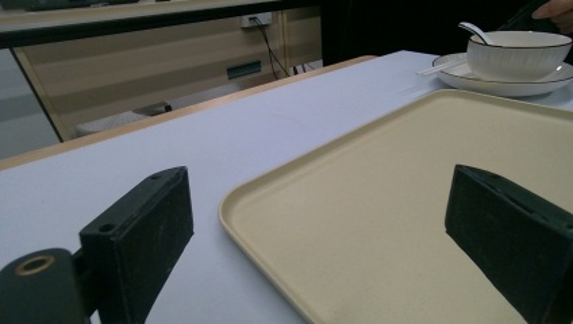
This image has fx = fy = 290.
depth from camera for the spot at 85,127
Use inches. 48.4 in
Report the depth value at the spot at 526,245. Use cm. 6.8 cm
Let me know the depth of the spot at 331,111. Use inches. 16.0 in
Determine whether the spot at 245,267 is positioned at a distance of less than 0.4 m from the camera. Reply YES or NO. YES
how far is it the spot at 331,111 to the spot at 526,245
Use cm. 34.9 cm
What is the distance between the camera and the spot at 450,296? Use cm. 16.3 cm
